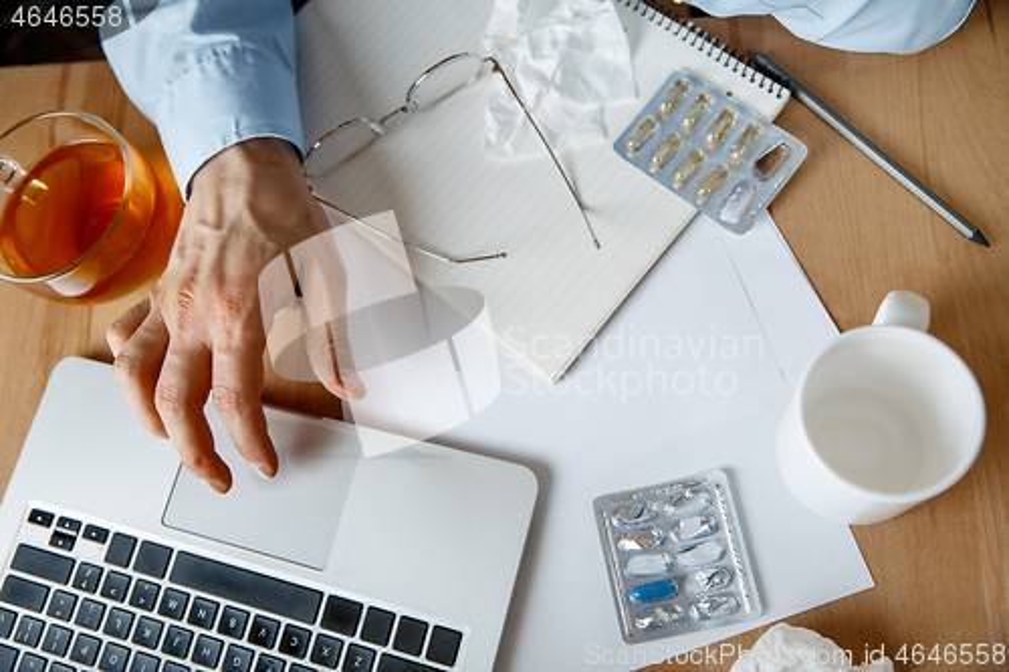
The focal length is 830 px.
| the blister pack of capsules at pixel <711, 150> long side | 0.09 metres |
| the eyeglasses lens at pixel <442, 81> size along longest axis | 0.05 metres |
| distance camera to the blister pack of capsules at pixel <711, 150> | 0.46 metres |
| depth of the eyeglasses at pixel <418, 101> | 0.49 metres |
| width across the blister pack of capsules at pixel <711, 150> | 0.06 metres |
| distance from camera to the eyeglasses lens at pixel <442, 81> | 0.49 metres |
